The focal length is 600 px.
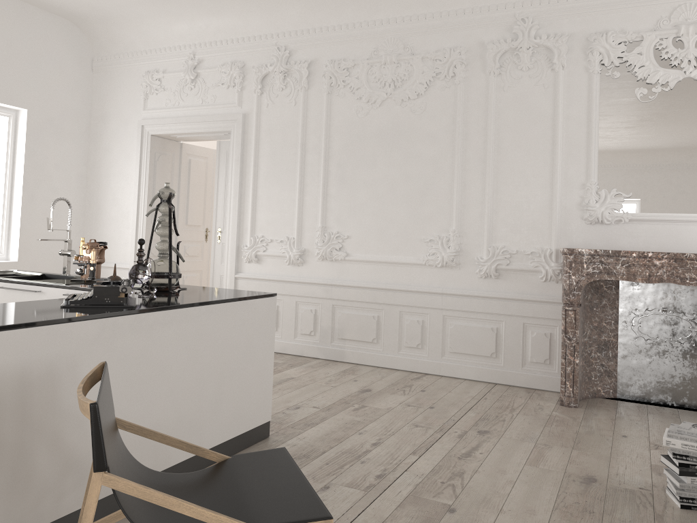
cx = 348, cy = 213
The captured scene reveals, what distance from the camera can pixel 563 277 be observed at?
4782 mm

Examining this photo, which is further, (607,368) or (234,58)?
(234,58)

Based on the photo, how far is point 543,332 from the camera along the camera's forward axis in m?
5.24

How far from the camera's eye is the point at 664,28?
4966mm

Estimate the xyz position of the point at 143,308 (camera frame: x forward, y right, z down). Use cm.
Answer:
(277, -94, 44)

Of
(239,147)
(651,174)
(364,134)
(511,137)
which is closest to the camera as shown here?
(651,174)

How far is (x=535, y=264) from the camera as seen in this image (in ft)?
17.4

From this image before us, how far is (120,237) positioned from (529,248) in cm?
493

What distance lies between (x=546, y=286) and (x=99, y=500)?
12.9 feet

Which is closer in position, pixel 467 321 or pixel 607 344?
pixel 607 344

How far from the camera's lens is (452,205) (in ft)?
18.6

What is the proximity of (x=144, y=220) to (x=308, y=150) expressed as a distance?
7.81ft

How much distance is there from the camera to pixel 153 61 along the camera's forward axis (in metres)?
7.38

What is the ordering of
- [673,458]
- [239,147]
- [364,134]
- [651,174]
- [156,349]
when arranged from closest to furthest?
1. [156,349]
2. [673,458]
3. [651,174]
4. [364,134]
5. [239,147]

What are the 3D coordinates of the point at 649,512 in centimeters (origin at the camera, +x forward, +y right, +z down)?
(287, 143, 143)

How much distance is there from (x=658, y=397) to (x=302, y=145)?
13.3 feet

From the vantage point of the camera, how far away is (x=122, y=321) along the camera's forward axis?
8.64ft

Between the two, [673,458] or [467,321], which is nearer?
[673,458]

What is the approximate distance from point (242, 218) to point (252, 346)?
331 centimetres

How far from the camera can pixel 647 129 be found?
16.4 ft

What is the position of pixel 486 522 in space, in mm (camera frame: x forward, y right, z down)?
(2697, 618, 1386)

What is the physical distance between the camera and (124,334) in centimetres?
265

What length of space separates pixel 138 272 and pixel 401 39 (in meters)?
3.77
